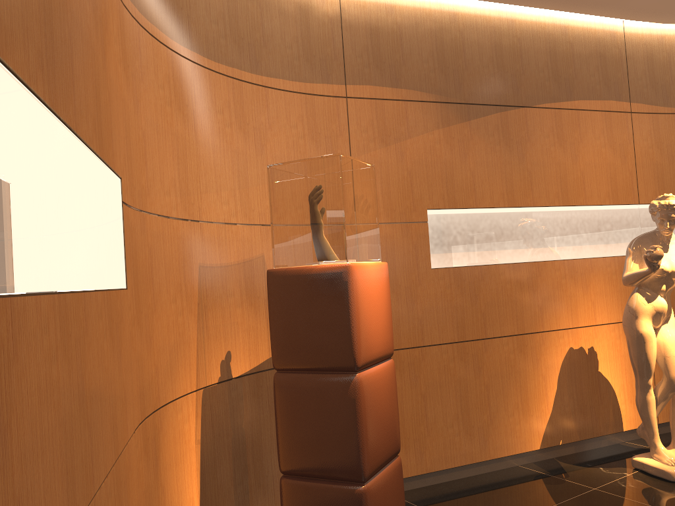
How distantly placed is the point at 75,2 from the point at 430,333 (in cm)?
296

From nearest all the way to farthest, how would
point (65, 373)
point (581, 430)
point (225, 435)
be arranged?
1. point (65, 373)
2. point (225, 435)
3. point (581, 430)

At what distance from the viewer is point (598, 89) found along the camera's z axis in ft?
15.1

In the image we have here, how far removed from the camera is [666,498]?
3.46 metres

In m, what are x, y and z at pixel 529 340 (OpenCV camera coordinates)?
(1.39, 0.63, 4.22)

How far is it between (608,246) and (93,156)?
400 cm

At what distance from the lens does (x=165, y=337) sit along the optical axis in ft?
8.48

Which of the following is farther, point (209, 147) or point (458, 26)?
point (458, 26)

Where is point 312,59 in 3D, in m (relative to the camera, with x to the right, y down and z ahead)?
(-0.16, -1.23, 3.71)

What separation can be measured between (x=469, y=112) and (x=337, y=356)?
2.32 meters

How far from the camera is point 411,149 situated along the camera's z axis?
3.96 metres

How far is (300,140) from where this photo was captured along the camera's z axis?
363cm

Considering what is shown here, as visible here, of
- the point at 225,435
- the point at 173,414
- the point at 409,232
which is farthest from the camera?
the point at 409,232

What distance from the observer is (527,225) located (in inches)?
168

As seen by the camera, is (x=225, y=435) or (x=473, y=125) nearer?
(x=225, y=435)

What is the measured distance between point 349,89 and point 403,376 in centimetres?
191

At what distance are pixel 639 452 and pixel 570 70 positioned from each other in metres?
2.91

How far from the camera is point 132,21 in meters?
2.47

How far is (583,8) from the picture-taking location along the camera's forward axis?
14.3 ft

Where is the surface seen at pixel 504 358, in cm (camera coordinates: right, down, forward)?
(118, 75, 413)

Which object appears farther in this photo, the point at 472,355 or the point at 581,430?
the point at 581,430

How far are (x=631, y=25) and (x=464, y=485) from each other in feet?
12.6

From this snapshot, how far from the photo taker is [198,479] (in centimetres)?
279
